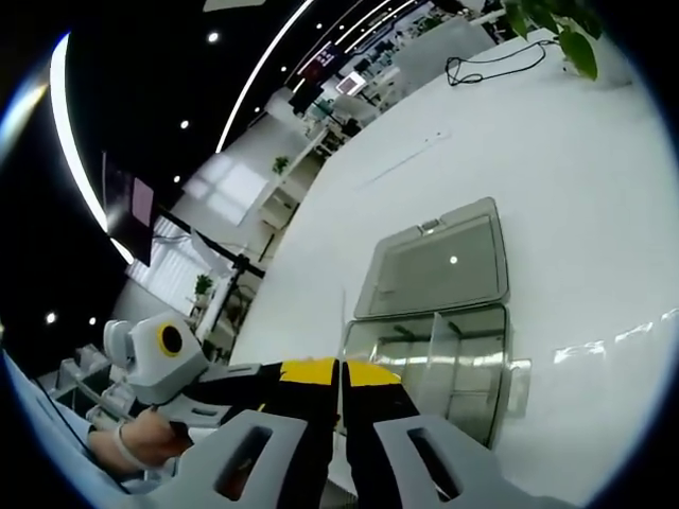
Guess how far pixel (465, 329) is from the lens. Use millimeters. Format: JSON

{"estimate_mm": 160}

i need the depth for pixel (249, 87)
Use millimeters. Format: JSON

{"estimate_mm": 3513}

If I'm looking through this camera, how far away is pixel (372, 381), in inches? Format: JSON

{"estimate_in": 3.4}

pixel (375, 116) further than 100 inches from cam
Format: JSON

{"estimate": false}

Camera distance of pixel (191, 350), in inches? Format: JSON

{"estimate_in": 5.9}

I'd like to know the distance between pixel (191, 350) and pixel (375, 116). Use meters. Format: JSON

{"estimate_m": 2.223}

